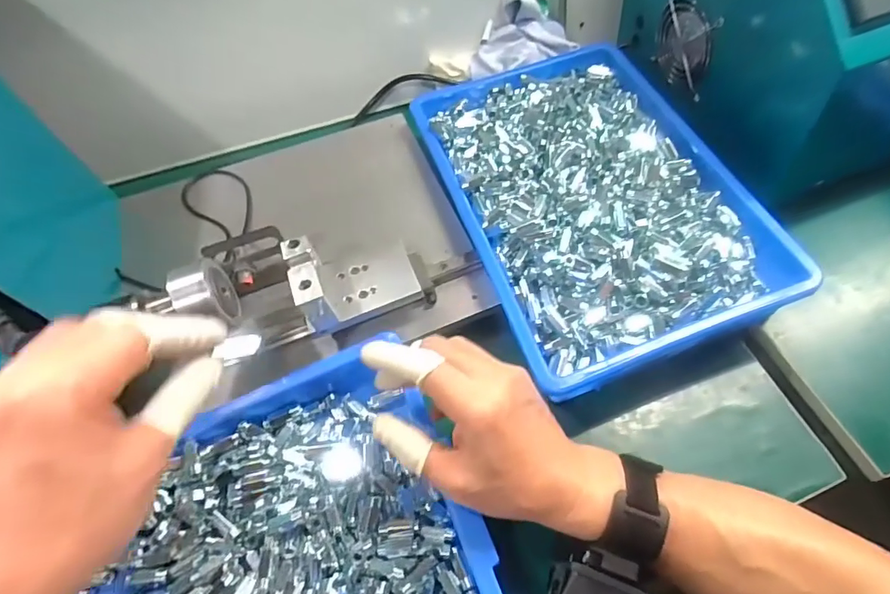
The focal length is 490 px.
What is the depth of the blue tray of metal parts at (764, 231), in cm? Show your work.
Endpoints: (544, 59), (684, 349)
True span ≈ 31.3 cm
Apparent span = √((684 - 544)² + (349 - 59)²) = 322 px
Distance from the camera = focal length · true span / apparent span = 490 · 31.3 / 322 = 47.6 cm
